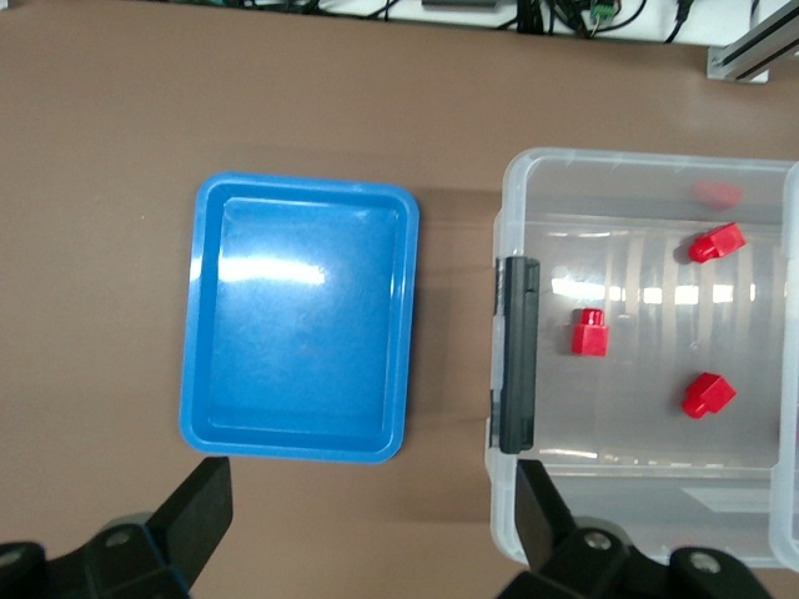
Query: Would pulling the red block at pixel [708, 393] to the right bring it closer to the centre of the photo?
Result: No
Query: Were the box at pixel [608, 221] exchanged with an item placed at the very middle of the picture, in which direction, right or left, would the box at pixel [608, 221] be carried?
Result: Left
